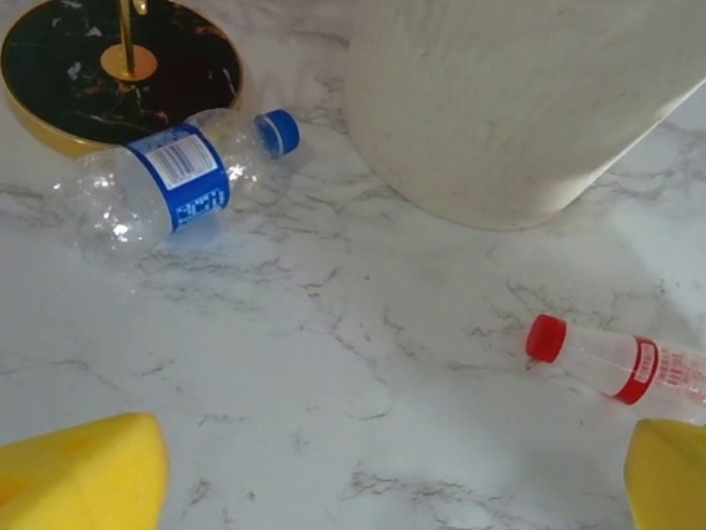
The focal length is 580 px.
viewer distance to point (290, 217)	0.399 meters
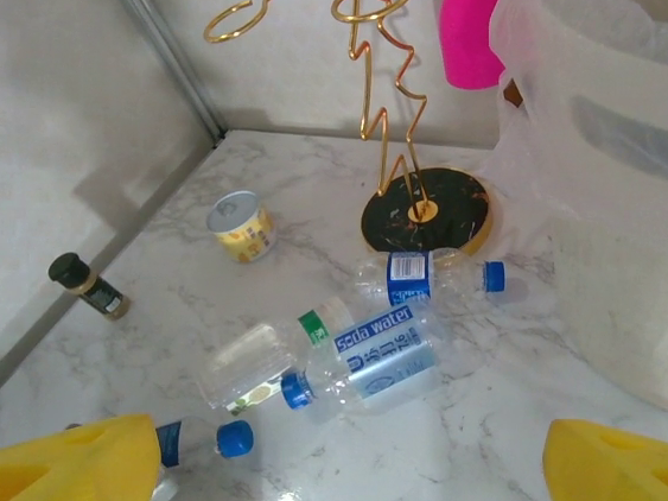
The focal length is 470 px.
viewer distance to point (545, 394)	0.389 meters
